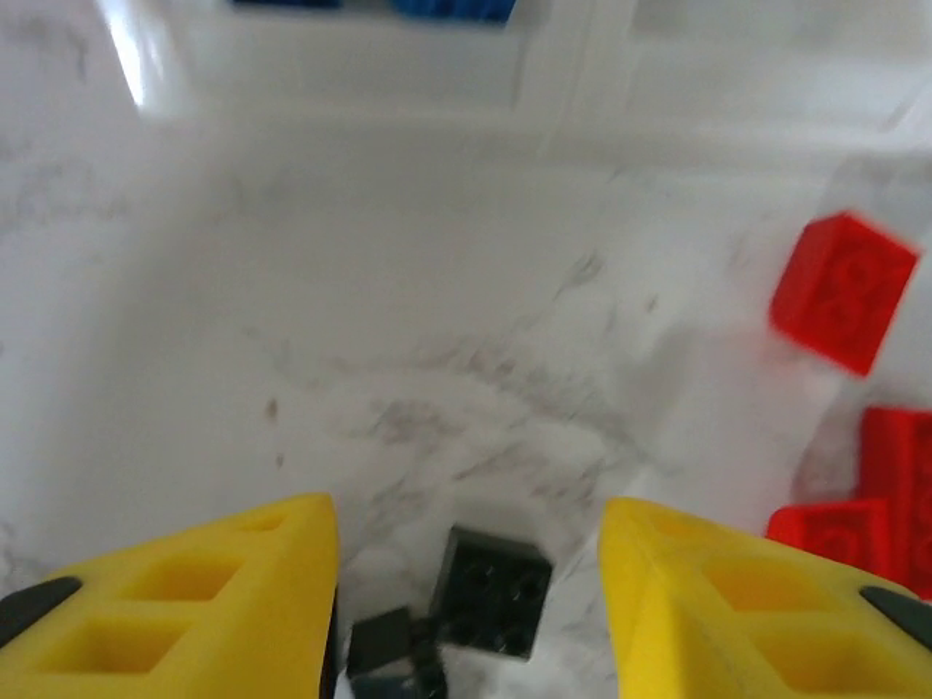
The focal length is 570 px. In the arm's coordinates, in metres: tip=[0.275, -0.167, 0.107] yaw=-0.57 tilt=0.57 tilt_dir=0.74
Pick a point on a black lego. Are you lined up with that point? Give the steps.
Black lego: pixel (495, 590)
Where the gripper would land: (424, 444)
Gap right in the image ≈ 0.021 m
Gap up in the image ≈ -0.041 m
Image right, in the arm's axes = (cos(yaw), sin(yaw)) = (cos(-0.57), sin(-0.57)) = (0.842, -0.540)
Image up, in the arm's axes = (-sin(yaw), cos(yaw)) = (0.540, 0.842)
Move = gap right × image right + gap up × image up = 0.021 × (0.842, -0.540) + (-0.041) × (0.540, 0.842) = (-0.004, -0.046) m
Goal = tip + move = (0.275, -0.167) + (-0.004, -0.046) = (0.271, -0.213) m
Distance to move = √((-0.004)² + (-0.046)²) = 0.046 m
Lined up (within 0.02 m)? 0.046 ≥ 0.02, so no
